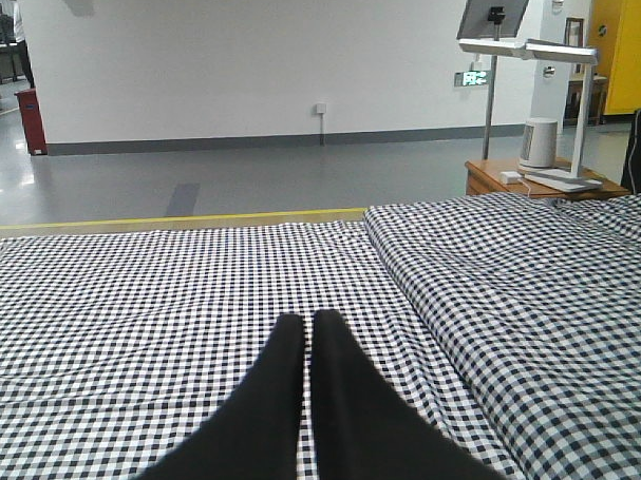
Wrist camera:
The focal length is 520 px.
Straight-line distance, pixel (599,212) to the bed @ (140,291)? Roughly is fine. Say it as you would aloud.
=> Four feet
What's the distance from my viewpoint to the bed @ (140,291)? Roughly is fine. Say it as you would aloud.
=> Four feet
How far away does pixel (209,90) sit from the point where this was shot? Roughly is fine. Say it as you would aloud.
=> Fourteen feet
